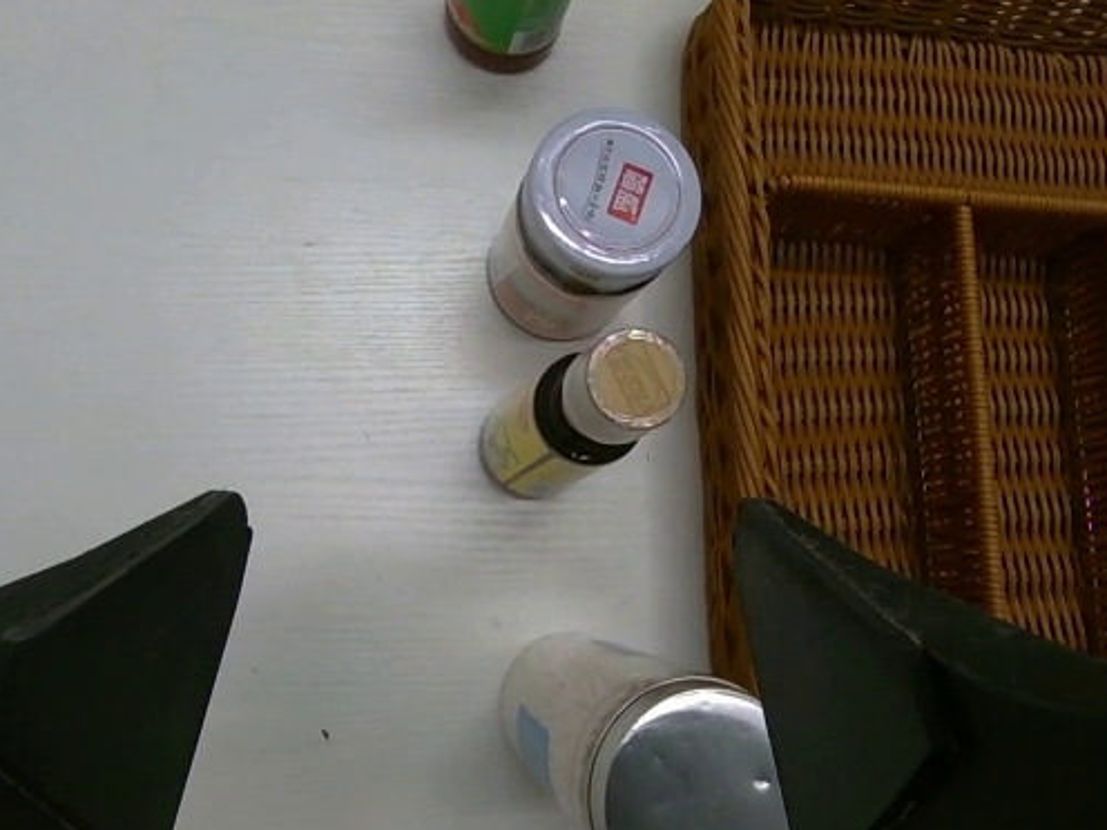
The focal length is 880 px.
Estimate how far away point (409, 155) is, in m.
0.386
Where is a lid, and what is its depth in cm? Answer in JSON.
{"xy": [610, 197], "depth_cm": 29.8}
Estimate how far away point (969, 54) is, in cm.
43.9
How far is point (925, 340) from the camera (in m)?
0.392
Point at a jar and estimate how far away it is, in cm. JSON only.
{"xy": [650, 753], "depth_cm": 21.9}
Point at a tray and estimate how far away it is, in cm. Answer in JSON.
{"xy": [967, 134], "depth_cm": 43.2}
